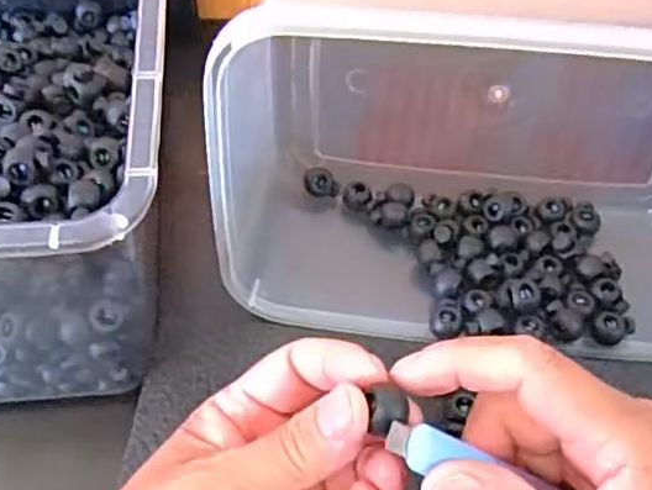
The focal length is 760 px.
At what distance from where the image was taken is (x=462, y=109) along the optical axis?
373 millimetres

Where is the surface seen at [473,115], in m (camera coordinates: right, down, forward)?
(0.073, -0.064, 0.374)

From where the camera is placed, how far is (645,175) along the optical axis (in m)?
0.385

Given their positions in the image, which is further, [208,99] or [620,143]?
[620,143]

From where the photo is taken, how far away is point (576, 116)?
368 millimetres

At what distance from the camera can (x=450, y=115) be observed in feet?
1.235

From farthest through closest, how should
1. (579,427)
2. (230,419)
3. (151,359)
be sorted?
1. (151,359)
2. (230,419)
3. (579,427)

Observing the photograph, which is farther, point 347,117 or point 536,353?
point 347,117

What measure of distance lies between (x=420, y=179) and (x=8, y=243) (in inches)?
9.26

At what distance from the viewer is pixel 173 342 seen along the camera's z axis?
1.129 ft

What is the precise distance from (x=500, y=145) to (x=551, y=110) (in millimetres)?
31

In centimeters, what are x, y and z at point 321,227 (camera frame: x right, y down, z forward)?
(-0.2, -0.9, 41.6)

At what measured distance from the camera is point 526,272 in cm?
37.5

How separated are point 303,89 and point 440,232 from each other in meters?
0.099

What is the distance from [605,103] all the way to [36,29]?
32.6 cm

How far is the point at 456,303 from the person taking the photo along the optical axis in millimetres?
358

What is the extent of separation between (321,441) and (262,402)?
0.038m

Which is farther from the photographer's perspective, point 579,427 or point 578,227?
point 578,227

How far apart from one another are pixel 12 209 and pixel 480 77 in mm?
216

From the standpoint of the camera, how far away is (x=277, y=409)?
25.8 centimetres

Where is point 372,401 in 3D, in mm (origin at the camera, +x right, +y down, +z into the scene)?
(14, 47, 227)

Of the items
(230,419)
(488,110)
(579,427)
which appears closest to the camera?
(579,427)

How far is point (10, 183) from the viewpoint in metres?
0.313
